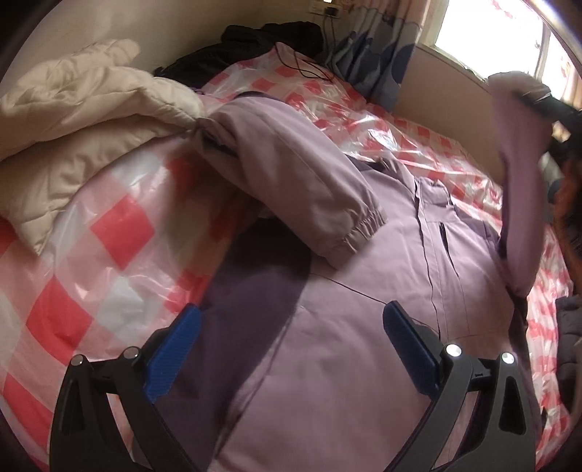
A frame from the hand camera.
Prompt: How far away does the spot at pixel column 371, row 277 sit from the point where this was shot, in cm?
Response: The depth is 26.1 cm.

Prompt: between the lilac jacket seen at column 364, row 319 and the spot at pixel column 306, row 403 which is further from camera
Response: The farther one is the lilac jacket seen at column 364, row 319.

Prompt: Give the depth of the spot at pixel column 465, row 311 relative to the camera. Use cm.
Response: Maybe 25.7 cm.

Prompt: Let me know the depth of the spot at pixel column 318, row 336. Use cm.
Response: The camera is 19.7 cm from the spot at pixel column 318, row 336.

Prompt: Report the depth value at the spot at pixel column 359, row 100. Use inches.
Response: I'd estimate 27.5 in.

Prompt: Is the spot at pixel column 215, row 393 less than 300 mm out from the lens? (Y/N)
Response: Y

